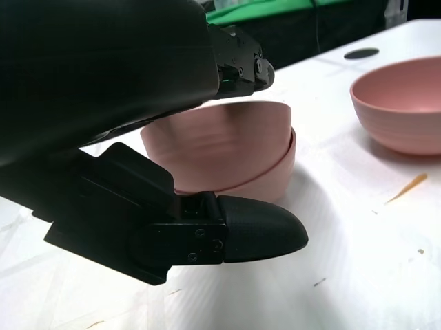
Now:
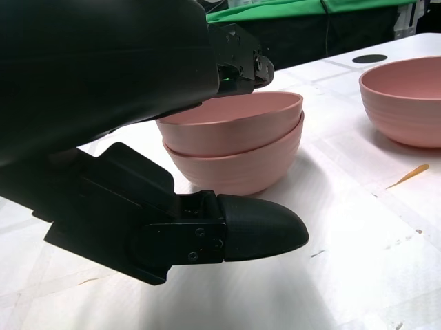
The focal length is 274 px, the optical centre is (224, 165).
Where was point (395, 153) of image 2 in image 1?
[392, 162]
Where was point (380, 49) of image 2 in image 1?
[372, 41]
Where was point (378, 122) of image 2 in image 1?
[373, 133]
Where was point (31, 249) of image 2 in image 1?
[38, 291]
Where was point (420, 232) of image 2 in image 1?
[422, 252]
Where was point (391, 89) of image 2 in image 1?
[384, 94]
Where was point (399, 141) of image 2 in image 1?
[395, 150]
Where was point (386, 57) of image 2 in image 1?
[378, 51]
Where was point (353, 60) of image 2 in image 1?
[345, 56]
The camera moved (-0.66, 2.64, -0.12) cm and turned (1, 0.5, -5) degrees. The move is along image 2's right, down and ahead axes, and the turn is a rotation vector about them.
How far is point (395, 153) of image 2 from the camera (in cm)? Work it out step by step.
Same point in image 1: (392, 162)
Lens distortion: small
Corrected for the turn = (392, 162) rotated by (-1, -0.5, 5) degrees = (388, 181)
Disparity in y = 181 - 153 = 28 px
Pixels from centre = 181 - 165 = 16 px
Depth = (focal length × move down - pixels from centre × move ahead) / disparity = (274 × 2.64 - 16 × (-0.12)) / 28 = (723.36 - (-1.92)) / 28 = 725.28 / 28 = 25.9 cm
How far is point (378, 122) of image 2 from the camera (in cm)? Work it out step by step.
Same point in image 1: (373, 133)
Lens distortion: small
Corrected for the turn = (373, 133) rotated by (-1, -0.5, 5) degrees = (372, 151)
Disparity in y = 151 - 122 = 29 px
Pixels from centre = 151 - 165 = -14 px
Depth = (focal length × move down - pixels from centre × move ahead) / disparity = (274 × 2.64 - (-14) × (-0.12)) / 29 = (723.36 - 1.68) / 29 = 721.68 / 29 = 24.9 cm
